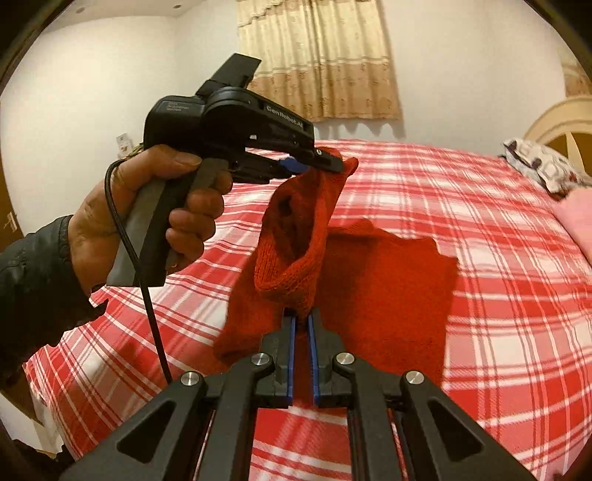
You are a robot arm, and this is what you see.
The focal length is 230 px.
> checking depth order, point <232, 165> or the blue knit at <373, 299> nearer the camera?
No blue knit in view
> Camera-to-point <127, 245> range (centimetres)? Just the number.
10.6
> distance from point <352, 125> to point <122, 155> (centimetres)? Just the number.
220.2
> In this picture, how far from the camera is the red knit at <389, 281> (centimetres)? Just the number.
24.8
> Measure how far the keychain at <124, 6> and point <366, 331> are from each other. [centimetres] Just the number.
Not in frame
